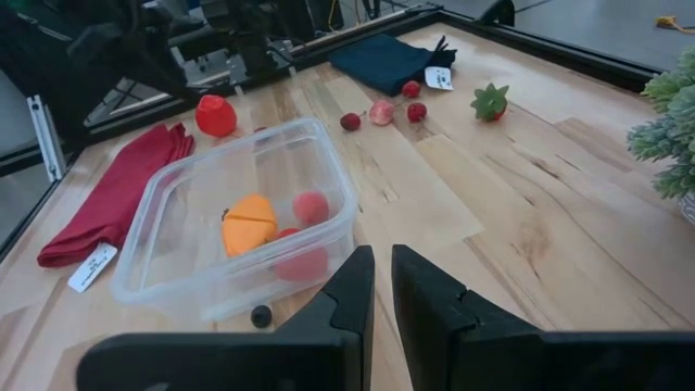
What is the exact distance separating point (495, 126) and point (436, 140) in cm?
6.5

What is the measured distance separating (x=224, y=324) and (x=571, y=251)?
0.26 metres

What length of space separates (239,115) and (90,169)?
0.25 metres

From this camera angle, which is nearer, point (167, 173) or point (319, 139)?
point (319, 139)

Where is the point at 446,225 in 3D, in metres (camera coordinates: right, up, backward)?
(0.080, -0.023, -0.288)

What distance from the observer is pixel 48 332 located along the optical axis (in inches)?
12.06

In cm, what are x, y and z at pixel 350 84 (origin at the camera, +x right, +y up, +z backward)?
(0.3, 18.2, -56.9)

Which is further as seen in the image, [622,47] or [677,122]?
[622,47]

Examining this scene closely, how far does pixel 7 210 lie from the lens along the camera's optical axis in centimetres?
52.7

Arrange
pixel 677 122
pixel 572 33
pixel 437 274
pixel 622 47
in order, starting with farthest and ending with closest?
1. pixel 572 33
2. pixel 622 47
3. pixel 677 122
4. pixel 437 274

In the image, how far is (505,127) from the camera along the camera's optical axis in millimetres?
371

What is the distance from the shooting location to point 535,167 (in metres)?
0.31

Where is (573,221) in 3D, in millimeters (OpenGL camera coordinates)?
(167, -18, -259)

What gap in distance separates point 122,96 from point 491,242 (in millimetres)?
730

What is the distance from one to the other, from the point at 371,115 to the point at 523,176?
0.20 metres

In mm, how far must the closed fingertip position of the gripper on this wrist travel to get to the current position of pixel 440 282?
33

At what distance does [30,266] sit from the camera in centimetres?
39.5

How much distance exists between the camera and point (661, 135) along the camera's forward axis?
0.663ft

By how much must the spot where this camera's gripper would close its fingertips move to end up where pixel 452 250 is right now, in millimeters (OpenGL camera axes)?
(68, -22, -158)

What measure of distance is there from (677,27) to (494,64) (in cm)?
256.2

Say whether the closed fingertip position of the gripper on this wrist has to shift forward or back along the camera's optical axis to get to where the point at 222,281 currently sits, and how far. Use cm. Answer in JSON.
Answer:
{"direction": "forward", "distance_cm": 11.4}

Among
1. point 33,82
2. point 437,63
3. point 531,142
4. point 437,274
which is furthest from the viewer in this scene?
point 33,82

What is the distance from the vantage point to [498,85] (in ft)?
1.46

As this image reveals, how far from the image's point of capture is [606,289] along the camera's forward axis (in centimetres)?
21.5

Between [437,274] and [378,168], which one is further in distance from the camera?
[378,168]

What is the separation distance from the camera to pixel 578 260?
23.5 centimetres

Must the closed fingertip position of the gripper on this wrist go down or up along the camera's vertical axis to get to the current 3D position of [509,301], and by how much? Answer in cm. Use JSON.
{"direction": "down", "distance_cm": 4.8}
